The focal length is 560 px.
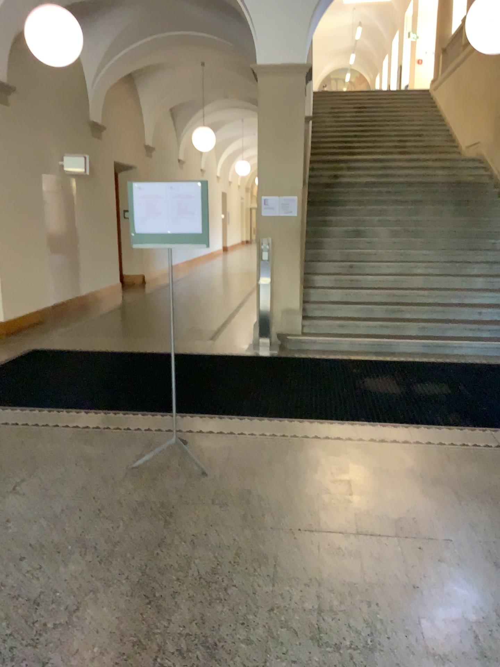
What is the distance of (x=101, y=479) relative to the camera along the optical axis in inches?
134

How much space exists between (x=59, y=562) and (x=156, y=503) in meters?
0.66

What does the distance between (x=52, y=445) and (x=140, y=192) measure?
73.3 inches

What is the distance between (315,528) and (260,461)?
2.77ft

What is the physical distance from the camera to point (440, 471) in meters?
3.49

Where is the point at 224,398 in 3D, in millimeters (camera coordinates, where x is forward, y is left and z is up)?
(4730, 212, -615)

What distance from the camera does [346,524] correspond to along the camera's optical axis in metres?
2.92

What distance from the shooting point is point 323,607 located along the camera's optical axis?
2.31 meters

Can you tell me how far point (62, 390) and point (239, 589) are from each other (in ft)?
9.73

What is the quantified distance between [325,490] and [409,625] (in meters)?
1.11

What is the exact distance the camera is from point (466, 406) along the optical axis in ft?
15.1

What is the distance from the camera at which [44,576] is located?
248 centimetres

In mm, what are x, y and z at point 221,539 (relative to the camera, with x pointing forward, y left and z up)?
(2773, 137, -1060)

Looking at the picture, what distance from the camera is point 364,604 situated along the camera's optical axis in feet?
7.62

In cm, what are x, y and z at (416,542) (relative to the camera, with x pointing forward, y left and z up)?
(274, -83, -106)

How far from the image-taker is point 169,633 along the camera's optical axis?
2.16 metres

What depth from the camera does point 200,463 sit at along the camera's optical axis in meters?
3.61
